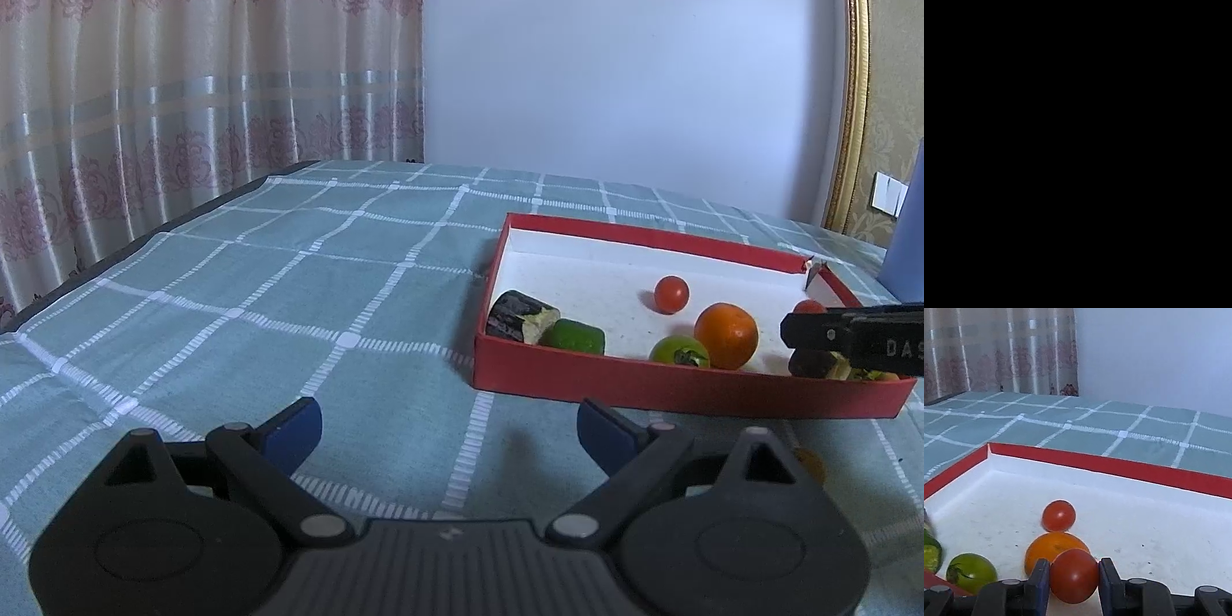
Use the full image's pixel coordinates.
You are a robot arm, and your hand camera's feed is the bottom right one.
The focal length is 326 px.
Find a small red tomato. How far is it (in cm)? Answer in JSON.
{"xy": [1058, 515], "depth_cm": 26.4}
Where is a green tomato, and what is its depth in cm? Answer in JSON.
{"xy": [972, 571], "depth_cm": 19.6}
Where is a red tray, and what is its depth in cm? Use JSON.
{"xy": [1120, 464], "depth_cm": 31.6}
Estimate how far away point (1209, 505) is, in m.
0.284
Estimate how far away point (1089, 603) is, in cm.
20.6
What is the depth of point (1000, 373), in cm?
112.2
